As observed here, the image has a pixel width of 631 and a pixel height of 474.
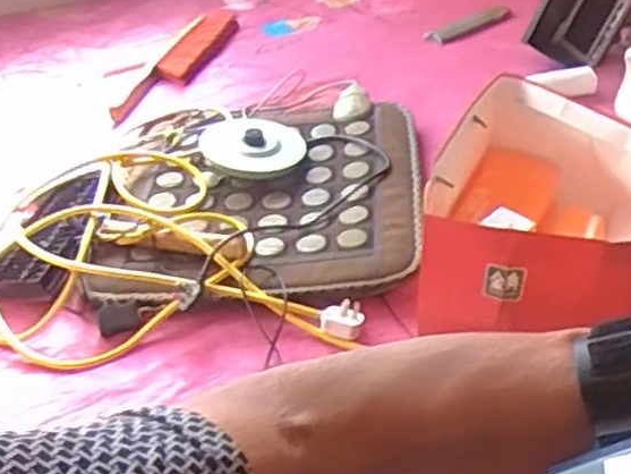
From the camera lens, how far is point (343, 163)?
1.16 meters

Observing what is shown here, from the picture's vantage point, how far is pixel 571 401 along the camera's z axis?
13.36 inches

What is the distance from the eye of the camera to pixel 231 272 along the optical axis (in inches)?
38.08

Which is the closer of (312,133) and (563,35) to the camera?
(312,133)

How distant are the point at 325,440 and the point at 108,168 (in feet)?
2.69

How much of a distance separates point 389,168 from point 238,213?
22.3 cm

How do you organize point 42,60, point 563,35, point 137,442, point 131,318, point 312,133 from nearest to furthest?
point 137,442, point 131,318, point 312,133, point 563,35, point 42,60

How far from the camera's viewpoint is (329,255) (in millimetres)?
990

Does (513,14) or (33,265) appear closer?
(33,265)

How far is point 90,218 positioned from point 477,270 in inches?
20.29

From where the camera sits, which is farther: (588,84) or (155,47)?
(155,47)

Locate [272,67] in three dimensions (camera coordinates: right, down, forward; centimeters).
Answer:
(-7.8, -31.0, 144.9)

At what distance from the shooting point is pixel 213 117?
4.073 feet

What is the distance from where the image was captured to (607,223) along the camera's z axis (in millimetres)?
937

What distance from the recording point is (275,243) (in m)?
1.03

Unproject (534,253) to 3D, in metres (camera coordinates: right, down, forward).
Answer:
(0.213, 0.016, 0.756)

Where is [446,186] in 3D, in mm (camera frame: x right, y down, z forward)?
(141, -54, 839)

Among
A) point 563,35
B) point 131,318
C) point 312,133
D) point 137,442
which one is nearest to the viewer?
point 137,442

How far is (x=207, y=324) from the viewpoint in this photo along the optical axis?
95.1 centimetres

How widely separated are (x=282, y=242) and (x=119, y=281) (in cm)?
21.0

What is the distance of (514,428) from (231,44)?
1.27 metres

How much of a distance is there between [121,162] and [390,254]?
0.42 meters

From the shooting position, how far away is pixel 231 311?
954mm
